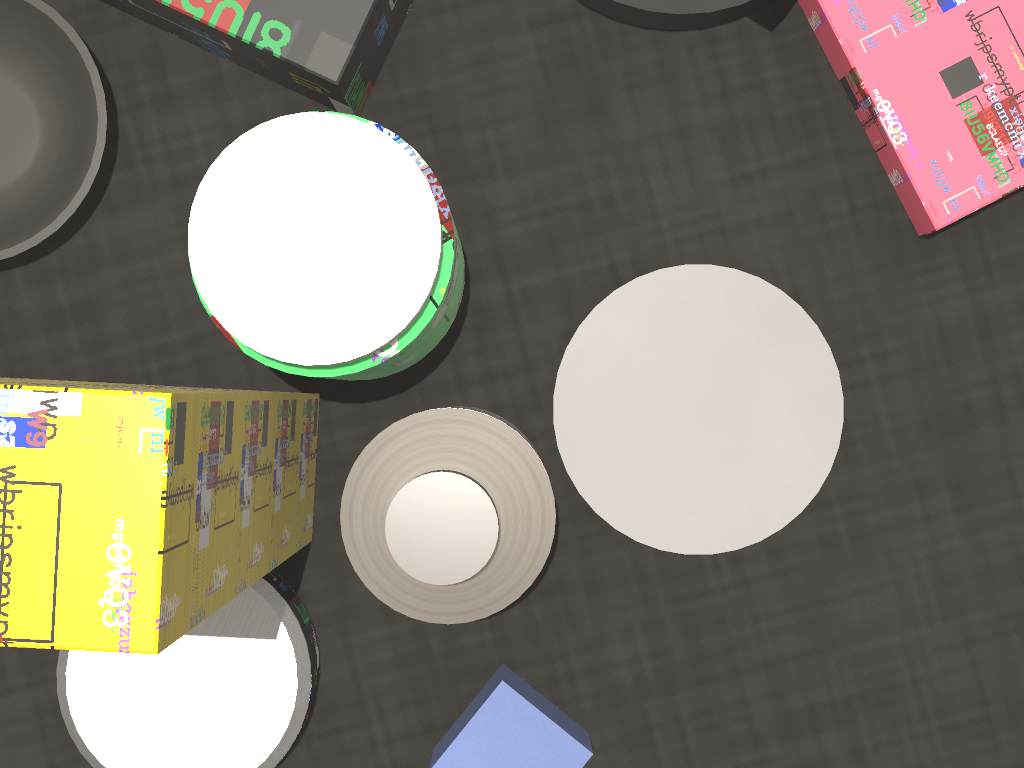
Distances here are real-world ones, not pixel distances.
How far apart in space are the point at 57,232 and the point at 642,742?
27.2cm

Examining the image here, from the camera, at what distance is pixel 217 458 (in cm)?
42.2

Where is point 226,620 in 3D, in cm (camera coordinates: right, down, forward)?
(-9.5, 7.8, 60.6)

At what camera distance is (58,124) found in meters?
0.637

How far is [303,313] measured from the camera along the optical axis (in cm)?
49.5

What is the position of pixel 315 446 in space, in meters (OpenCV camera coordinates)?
(-0.068, 0.022, 0.636)

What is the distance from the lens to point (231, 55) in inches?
24.47

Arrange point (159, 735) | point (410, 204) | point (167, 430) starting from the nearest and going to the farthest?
point (167, 430), point (410, 204), point (159, 735)

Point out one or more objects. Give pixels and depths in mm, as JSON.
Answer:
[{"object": "jar", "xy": [326, 248], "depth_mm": 495}, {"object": "bottle", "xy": [448, 515], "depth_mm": 483}]

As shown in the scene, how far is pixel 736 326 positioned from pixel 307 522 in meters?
0.163

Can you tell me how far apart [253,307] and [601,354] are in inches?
6.91

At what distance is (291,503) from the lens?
57.3cm

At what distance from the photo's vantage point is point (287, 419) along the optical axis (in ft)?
1.810

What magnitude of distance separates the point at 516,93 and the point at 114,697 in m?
0.248

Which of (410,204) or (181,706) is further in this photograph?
(181,706)

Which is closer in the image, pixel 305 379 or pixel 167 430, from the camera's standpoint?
pixel 167 430

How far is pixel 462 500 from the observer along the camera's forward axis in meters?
0.483

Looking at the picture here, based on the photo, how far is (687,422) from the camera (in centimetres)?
63.8
